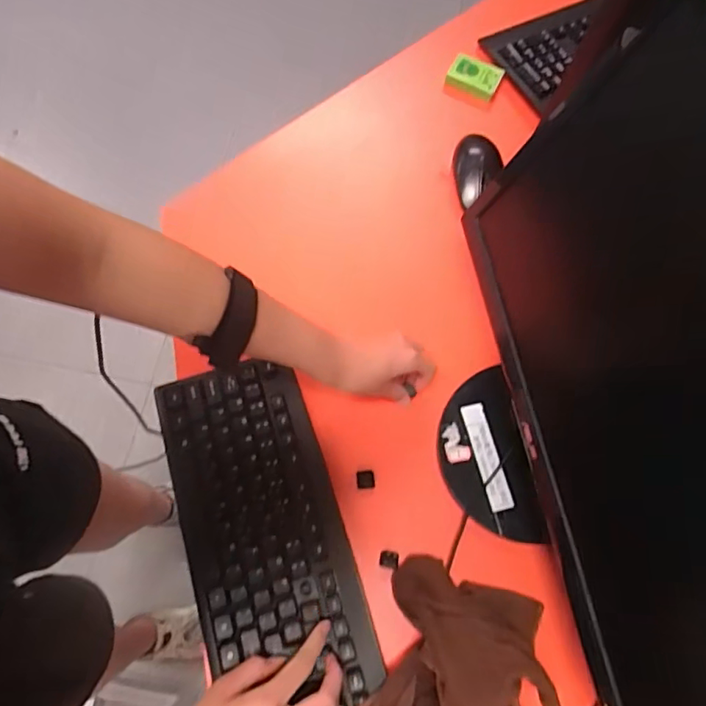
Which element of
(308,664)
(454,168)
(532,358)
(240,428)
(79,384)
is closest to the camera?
(308,664)

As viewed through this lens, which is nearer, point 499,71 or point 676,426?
point 676,426

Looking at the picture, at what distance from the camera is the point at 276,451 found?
520 mm

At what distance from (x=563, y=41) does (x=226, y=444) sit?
0.690 meters

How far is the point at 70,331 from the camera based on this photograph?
4.760 ft

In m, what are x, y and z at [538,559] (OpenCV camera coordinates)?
(0.179, 0.199, 0.523)

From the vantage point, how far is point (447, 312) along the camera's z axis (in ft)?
2.497

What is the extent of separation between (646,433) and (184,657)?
1032 mm

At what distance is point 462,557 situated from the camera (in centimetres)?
52.3

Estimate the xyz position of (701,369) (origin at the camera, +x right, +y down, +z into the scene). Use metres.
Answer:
(0.336, 0.016, 0.522)

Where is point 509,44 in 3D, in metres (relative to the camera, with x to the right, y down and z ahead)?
(0.207, -0.408, 0.718)

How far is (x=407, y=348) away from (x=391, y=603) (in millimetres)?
241

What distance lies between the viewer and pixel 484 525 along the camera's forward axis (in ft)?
1.749

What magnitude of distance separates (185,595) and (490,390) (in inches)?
38.96

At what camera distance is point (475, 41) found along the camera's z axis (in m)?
0.740

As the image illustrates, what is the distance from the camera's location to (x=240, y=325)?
0.402 m

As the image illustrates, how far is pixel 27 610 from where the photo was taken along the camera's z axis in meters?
0.448

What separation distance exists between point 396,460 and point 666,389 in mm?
279

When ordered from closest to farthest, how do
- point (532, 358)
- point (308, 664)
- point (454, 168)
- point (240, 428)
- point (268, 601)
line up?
point (308, 664), point (268, 601), point (240, 428), point (532, 358), point (454, 168)

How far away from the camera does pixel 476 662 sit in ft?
1.381

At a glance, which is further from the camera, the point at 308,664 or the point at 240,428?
the point at 240,428

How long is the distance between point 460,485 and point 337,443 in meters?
0.130
